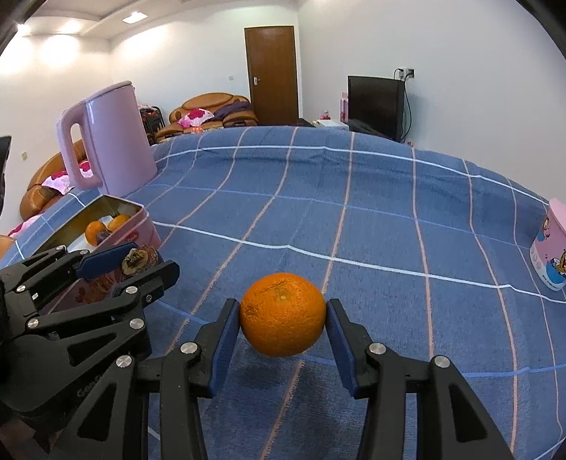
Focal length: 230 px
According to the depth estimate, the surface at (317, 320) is 10.1 cm from the camera.
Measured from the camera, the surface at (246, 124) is 290.9 cm away.
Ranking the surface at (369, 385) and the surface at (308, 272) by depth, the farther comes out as the surface at (308, 272).
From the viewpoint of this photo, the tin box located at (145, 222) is 19.9 cm away.
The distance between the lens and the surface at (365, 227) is 22.7 cm.
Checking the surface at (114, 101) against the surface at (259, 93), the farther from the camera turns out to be the surface at (259, 93).
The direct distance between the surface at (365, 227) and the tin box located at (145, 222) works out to 22.6 cm.
